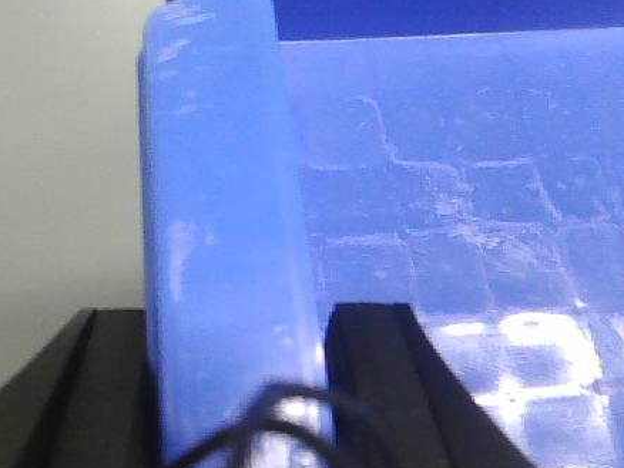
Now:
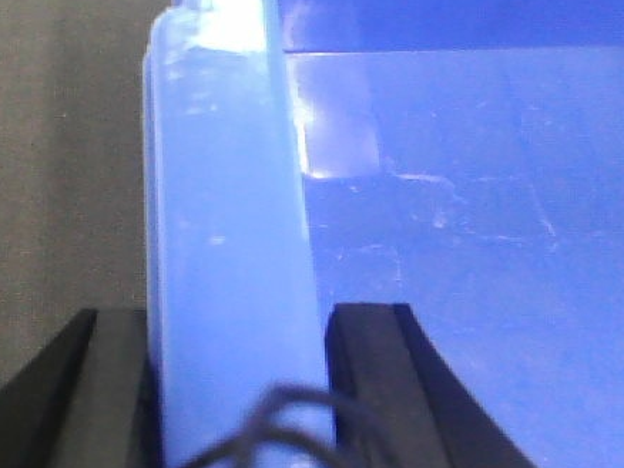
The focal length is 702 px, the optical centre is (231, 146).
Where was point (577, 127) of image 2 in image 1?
[588, 106]
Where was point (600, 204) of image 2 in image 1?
[611, 185]
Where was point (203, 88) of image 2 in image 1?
moved
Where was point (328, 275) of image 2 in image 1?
[331, 260]
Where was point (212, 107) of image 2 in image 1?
moved
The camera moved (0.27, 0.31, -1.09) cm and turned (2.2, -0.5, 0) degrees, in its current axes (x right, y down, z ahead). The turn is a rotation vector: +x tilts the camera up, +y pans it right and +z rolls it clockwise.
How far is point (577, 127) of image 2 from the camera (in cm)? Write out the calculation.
In image 1: (588, 106)
Lens distortion: small
With the camera's turn undone = (588, 106) rotated by (-2.2, 0.5, 0) degrees = (595, 133)
Shift in x = 595 − 577 = 18 px
Pixels from centre = 595 − 231 = 364 px
Depth = (focal length × move right − pixels from centre × move ahead) / shift = (702 × 0.27 − 364 × (-1.09)) / 18 = (189.54 − (-396.76)) / 18 = 586.3 / 18 = 32.6 cm
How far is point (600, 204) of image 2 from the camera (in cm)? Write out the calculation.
In image 1: (611, 185)
Lens distortion: small
With the camera's turn undone = (611, 185) rotated by (-2.2, 0.5, 0) degrees = (620, 212)
Shift in x = 620 − 600 = 20 px
Pixels from centre = 620 − 231 = 389 px
Depth = (focal length × move right − pixels from centre × move ahead) / shift = (702 × 0.27 − 389 × (-1.09)) / 20 = (189.54 − (-424.01)) / 20 = 613.55 / 20 = 30.7 cm
